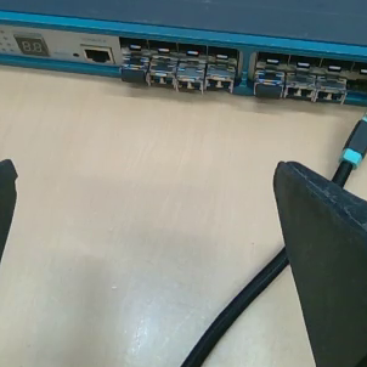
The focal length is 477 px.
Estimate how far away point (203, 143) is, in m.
0.231
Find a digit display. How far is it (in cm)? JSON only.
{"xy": [29, 46], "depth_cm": 24.6}
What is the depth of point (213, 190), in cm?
21.9
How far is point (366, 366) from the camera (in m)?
0.086
